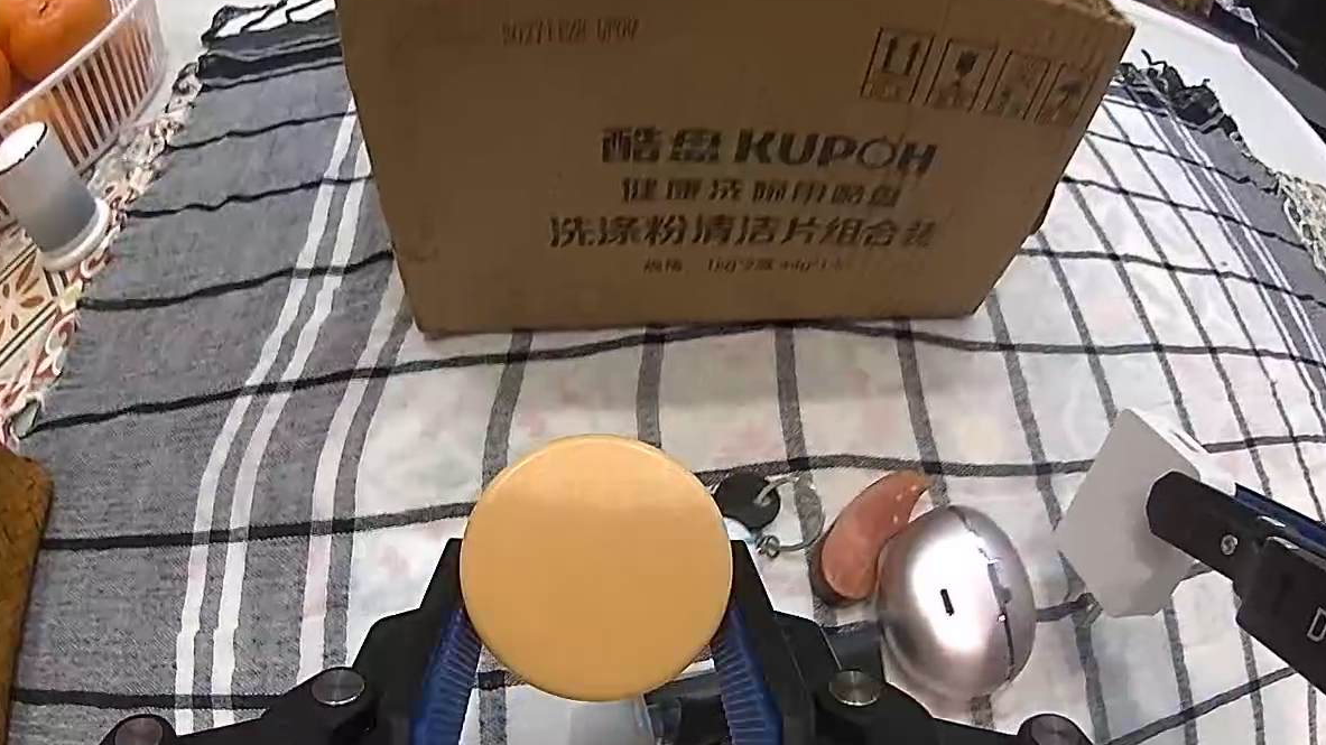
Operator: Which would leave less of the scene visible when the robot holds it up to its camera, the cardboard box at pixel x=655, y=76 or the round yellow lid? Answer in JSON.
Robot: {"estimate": "the cardboard box"}
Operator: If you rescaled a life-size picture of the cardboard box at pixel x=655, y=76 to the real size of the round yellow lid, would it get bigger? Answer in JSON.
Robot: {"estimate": "no"}
